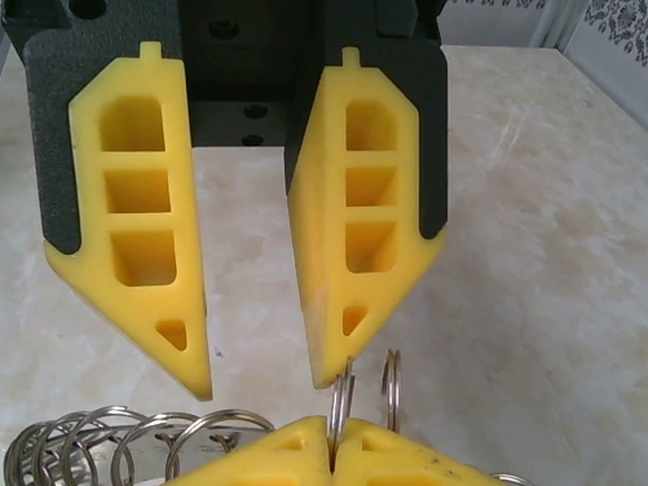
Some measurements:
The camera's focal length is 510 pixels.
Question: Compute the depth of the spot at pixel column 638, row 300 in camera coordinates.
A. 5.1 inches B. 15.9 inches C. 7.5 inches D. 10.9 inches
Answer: B. 15.9 inches

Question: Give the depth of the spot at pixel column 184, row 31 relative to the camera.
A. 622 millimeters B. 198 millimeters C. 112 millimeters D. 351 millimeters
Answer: C. 112 millimeters

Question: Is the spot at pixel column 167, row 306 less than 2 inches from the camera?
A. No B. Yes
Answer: A. No

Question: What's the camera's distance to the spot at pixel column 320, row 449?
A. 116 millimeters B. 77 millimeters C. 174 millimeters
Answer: B. 77 millimeters

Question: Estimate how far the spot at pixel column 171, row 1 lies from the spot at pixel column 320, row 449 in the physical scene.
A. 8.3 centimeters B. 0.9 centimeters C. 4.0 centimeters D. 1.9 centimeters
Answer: A. 8.3 centimeters

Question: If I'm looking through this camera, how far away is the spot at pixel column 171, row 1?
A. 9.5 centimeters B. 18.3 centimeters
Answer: A. 9.5 centimeters

